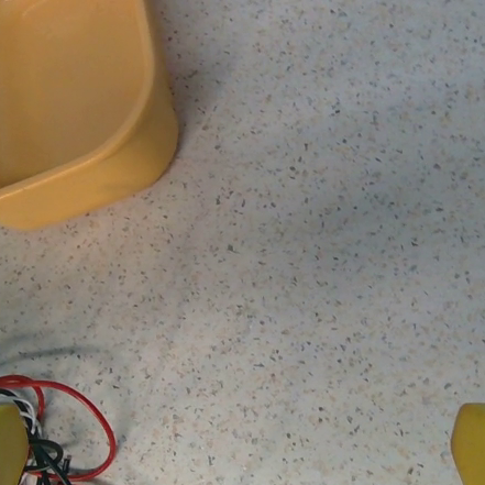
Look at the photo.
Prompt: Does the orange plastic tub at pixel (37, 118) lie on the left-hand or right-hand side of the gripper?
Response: left

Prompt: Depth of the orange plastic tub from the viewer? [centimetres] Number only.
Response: 31.4

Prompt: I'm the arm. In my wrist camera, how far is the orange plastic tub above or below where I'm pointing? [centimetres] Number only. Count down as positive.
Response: -3.2

